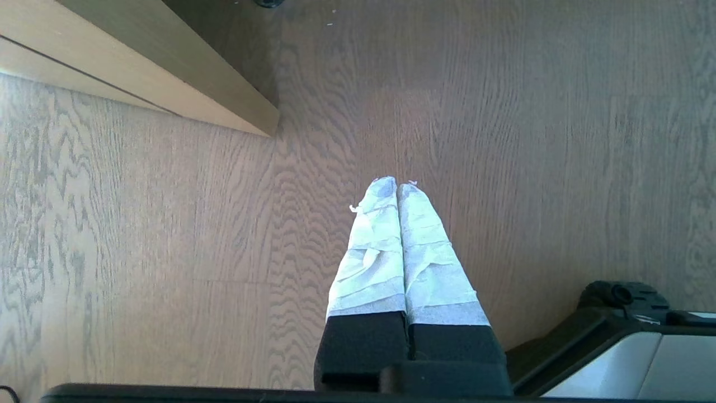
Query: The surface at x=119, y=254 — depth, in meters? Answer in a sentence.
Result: The surface at x=119, y=254 sits 0.599 meters from the camera.
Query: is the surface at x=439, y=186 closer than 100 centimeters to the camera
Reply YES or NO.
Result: YES
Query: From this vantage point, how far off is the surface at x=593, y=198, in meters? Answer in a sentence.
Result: From the lens, the surface at x=593, y=198 is about 0.584 meters away.
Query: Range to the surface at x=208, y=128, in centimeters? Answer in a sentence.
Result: From the lens, the surface at x=208, y=128 is about 58.9 centimeters away.
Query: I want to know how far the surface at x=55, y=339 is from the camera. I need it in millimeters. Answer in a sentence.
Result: The camera is separated from the surface at x=55, y=339 by 607 millimeters.
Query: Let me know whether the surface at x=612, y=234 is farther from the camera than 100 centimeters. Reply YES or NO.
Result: NO
